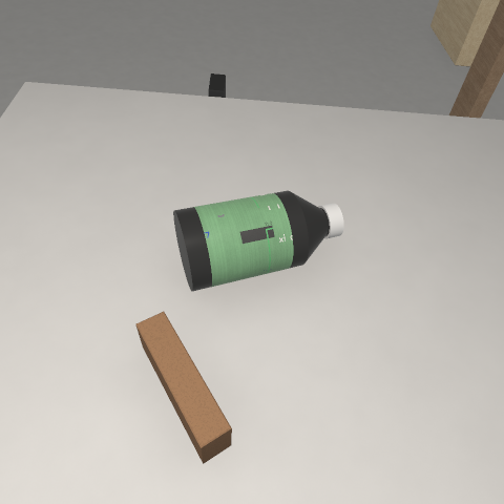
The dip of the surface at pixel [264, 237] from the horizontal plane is 45°.
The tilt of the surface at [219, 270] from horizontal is 78°.
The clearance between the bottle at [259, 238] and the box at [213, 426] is 3 cm.
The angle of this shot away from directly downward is 40°.
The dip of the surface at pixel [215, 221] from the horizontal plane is 9°.
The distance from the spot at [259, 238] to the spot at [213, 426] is 14 cm.
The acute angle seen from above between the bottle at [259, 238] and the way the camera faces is 69°.
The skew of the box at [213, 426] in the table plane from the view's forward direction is 35°.
